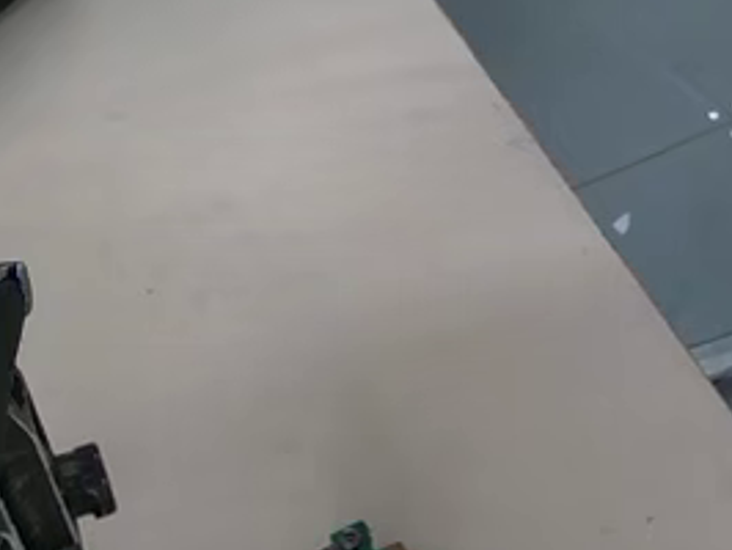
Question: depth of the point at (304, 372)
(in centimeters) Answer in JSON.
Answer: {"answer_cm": 30}

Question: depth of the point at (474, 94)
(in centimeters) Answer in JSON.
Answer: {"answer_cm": 38}

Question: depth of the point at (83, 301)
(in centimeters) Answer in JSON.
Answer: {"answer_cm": 32}

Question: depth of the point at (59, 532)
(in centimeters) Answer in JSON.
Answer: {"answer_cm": 19}

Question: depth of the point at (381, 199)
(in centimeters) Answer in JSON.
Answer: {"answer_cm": 34}

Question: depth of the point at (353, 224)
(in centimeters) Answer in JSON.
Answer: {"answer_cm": 34}

